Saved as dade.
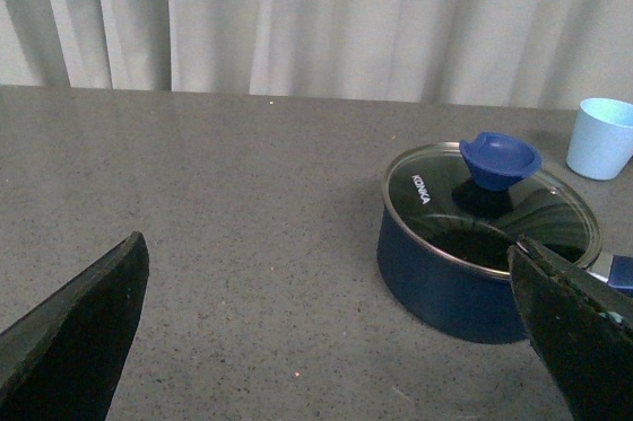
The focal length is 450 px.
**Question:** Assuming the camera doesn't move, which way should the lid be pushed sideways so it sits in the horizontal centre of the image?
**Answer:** left

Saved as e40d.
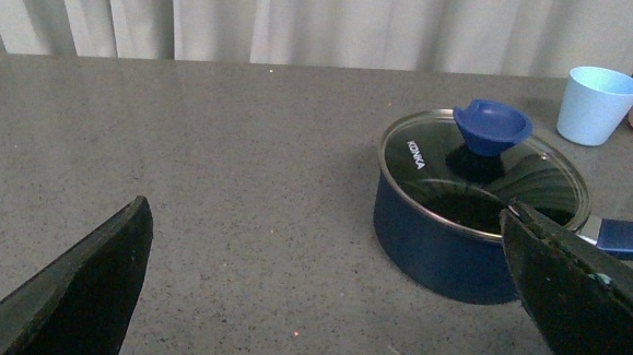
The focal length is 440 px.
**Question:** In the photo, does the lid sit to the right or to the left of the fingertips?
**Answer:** right

